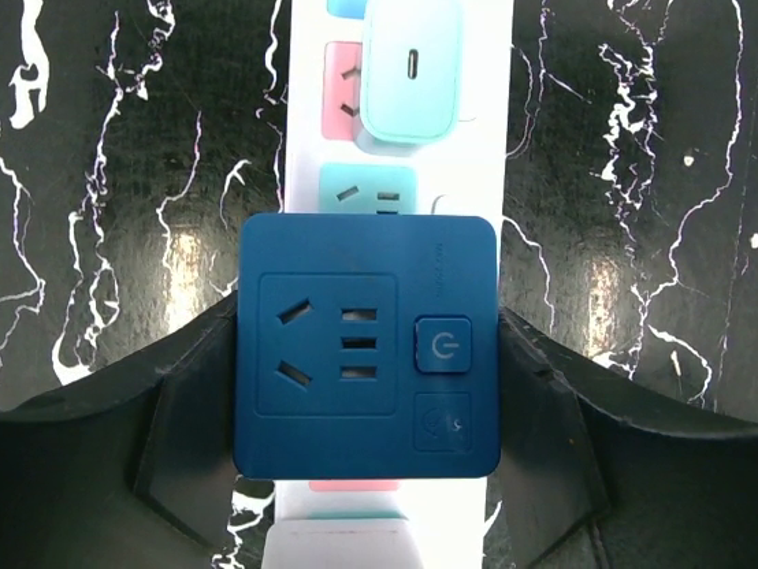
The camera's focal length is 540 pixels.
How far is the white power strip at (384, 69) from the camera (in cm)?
19.6
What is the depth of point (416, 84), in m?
0.148
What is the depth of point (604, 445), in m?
0.071
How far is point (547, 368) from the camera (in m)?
0.096
